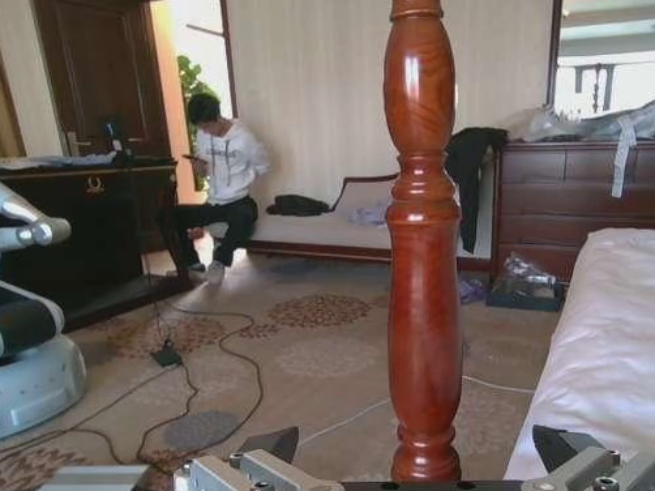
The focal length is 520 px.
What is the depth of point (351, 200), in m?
3.774
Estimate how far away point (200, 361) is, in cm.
226.4
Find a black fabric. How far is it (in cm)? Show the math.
Location: (287, 204)
Edges: (273, 204), (329, 207)
Size in pixels = sqrt((329 - 273)^2 + (207 - 204)^2) = 56 px
True size ≈ 42.5 cm
Depth = focal length * true size / size in pixels = 520 * 42.5 / 56 = 394.6 cm
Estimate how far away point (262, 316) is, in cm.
283.9
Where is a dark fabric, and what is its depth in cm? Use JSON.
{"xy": [467, 148], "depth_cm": 272.7}
